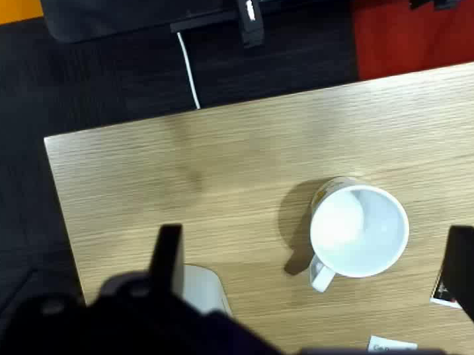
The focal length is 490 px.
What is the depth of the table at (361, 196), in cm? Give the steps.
True span ≈ 31.2 cm
Edge pixels: (342, 85), (386, 338)
Span in pixels = √((386 − 342)² + (338 − 85)²) = 257 px
Distance from the camera = focal length × true span / span in pixels = 490 × 31.2 / 257 = 59.5 cm
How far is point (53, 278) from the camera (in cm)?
141.0
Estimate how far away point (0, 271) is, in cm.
142.3
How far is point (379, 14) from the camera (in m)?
1.182
